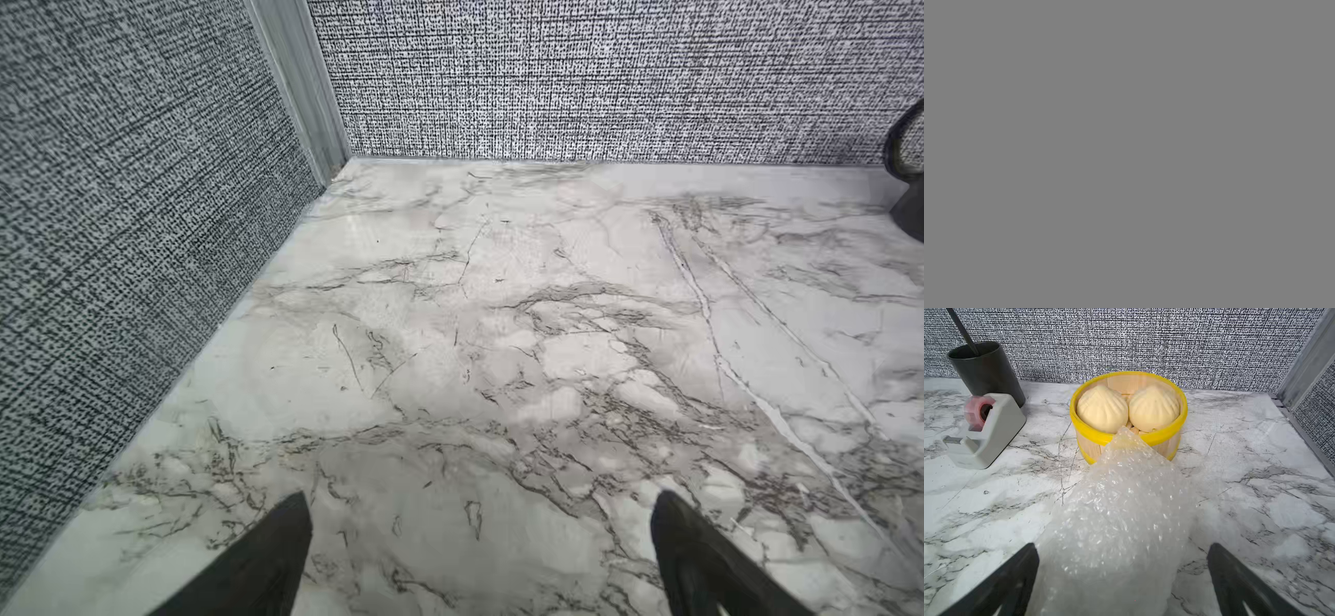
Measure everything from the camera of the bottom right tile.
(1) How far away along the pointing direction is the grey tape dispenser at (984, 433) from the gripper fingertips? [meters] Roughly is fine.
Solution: Estimated 0.17 meters.
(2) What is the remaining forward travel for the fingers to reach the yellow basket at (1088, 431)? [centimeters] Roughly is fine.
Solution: Roughly 13 centimeters.
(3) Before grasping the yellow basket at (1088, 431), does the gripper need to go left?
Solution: yes
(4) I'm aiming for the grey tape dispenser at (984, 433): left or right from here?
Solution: That's left.
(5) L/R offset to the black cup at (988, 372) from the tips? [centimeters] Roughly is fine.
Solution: It's 22 centimeters to the left.
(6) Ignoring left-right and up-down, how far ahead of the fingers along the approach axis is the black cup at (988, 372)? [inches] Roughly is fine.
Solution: 10 inches from the fingertips.
